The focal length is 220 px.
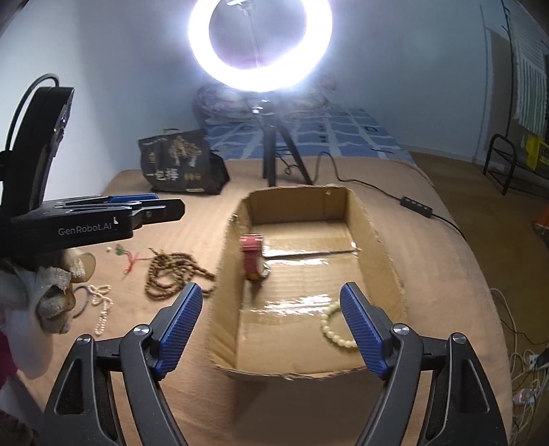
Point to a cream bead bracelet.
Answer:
(336, 328)

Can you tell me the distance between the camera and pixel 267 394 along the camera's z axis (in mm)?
166

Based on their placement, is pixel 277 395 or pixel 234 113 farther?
pixel 234 113

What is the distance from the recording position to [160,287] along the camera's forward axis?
27.9 cm

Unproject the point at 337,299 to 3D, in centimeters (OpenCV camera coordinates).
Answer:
(7.4, 9.0, 24.2)

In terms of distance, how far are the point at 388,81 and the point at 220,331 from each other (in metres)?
1.744

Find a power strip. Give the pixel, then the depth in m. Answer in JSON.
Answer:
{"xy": [415, 205], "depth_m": 0.360}

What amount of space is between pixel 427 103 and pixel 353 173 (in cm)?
144.5

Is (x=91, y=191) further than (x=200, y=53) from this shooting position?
Yes

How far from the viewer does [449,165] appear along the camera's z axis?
4.203 ft

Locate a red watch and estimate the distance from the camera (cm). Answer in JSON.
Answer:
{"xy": [252, 257], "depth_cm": 24.6}

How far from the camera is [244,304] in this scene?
24.9cm

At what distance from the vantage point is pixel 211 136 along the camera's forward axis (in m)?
0.943

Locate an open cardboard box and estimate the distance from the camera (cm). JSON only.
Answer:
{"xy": [379, 246], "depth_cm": 23.0}

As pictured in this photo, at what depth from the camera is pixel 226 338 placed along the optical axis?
0.618 feet

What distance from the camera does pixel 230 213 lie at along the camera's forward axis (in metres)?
0.412

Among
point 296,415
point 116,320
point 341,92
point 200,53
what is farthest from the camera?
point 341,92

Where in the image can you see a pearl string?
(103,300)

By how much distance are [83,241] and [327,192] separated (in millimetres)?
314

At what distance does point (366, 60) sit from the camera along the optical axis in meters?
1.135

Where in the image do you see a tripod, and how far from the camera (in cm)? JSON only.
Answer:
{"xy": [271, 160], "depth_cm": 39.8}

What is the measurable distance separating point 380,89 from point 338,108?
399 mm

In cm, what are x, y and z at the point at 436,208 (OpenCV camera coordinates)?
(33.7, -3.1, 36.9)
